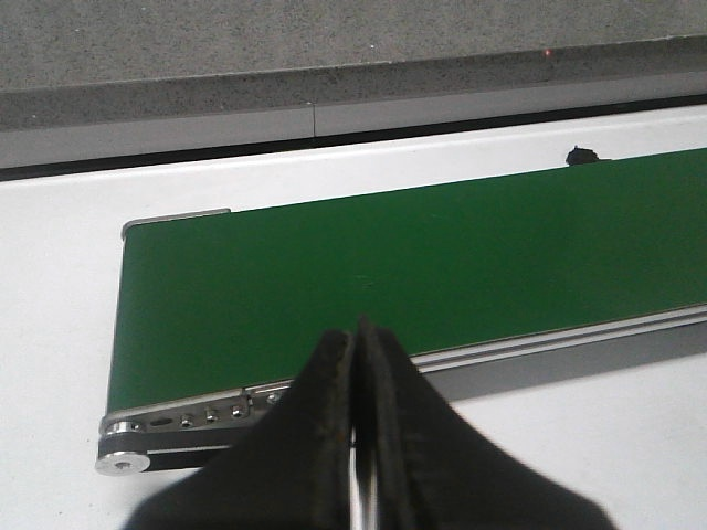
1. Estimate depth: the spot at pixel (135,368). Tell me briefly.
About 32.2 centimetres from the camera.
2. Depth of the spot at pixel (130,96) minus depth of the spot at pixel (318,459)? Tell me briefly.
The gap is 43.2 centimetres.
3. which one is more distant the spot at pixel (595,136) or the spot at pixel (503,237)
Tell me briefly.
It would be the spot at pixel (595,136).
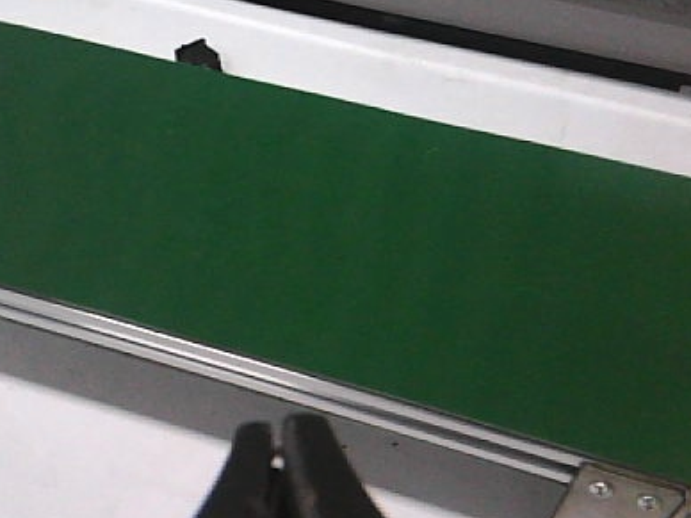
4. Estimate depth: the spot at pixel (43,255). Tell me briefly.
About 34.0 centimetres from the camera.
